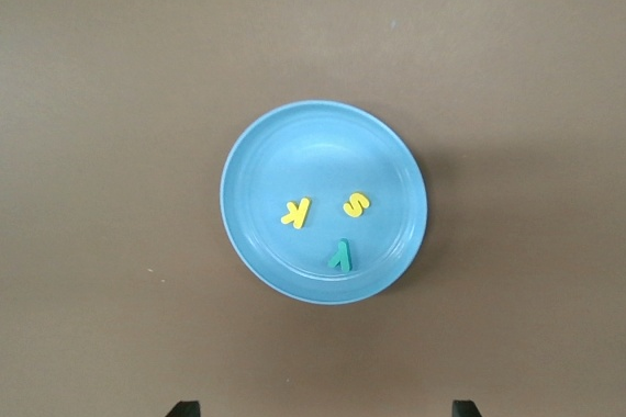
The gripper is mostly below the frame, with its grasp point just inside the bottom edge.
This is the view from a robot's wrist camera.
[INFO] fingertips to the blue plate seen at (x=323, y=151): 27.9 centimeters
